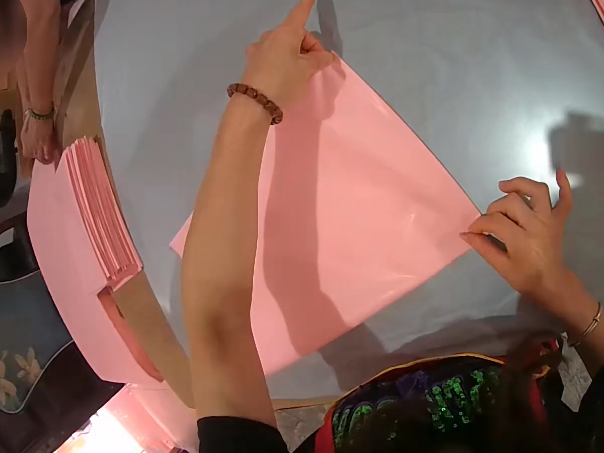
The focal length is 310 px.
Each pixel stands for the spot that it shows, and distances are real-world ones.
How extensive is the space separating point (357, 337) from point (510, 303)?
0.626 ft

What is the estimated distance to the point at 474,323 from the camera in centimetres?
30.3

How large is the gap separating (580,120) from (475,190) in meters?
0.137

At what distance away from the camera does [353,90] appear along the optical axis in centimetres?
28.3

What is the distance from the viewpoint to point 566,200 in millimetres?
217

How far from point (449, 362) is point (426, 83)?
10.54 inches

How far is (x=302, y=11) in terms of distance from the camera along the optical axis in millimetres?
241

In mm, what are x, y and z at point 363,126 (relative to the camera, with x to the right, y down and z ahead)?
(59, -98, 290)

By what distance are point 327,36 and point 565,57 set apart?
0.250 metres

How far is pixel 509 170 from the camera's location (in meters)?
0.242

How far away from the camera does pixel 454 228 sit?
283 mm

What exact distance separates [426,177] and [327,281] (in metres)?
0.162

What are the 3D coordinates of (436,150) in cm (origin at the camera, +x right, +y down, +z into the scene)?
(12.7, -7.4, 27.0)

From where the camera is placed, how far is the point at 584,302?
0.203 metres

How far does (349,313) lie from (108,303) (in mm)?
618

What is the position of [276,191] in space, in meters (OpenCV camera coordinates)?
(-0.030, -0.040, 0.352)

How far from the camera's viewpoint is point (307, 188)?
0.334 meters

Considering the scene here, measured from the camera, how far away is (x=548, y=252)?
0.213 m
